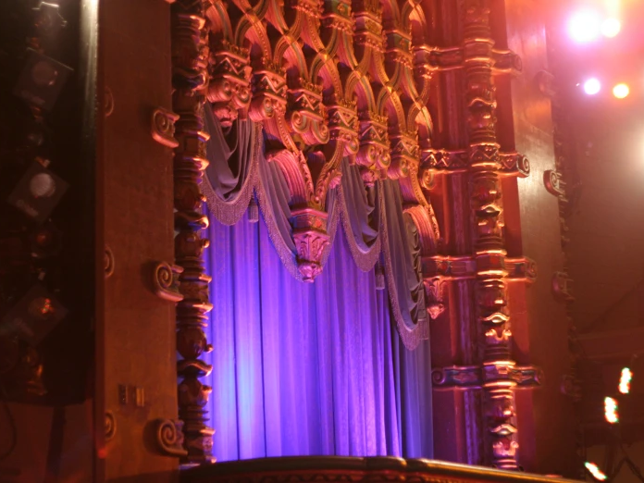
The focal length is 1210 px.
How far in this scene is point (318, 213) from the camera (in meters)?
8.63

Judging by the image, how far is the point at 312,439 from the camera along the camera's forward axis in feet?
28.2

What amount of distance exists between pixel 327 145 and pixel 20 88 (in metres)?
4.35

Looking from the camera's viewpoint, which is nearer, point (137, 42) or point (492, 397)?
point (137, 42)

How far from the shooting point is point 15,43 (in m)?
4.95

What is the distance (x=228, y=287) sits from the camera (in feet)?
26.0

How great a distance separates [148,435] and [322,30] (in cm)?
396

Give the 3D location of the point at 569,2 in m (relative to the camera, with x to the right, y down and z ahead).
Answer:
(2.70, -2.61, 13.20)

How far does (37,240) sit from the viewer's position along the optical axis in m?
4.77

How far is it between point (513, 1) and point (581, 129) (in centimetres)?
322

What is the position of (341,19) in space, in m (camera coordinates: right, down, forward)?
(0.15, -1.70, 9.29)

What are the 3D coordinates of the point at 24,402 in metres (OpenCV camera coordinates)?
(-1.15, 0.63, 4.69)

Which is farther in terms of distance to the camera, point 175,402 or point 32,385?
point 175,402

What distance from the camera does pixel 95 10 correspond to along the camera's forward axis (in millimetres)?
4952

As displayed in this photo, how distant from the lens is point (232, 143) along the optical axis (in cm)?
801

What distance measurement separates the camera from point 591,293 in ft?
43.8

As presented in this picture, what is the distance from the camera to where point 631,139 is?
45.9 ft

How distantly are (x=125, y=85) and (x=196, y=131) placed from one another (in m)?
0.68

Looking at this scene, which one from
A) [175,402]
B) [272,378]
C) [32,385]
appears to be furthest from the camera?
[272,378]

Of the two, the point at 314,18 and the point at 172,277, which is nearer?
the point at 172,277

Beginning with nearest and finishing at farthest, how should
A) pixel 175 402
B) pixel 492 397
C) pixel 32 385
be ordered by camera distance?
pixel 32 385, pixel 175 402, pixel 492 397

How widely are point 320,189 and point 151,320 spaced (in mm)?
2508

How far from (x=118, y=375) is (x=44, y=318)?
5.25ft
